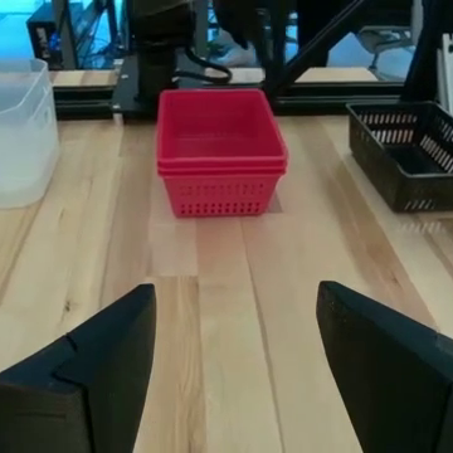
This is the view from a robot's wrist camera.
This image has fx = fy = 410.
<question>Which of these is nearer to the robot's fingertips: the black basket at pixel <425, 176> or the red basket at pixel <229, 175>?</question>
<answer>The red basket</answer>
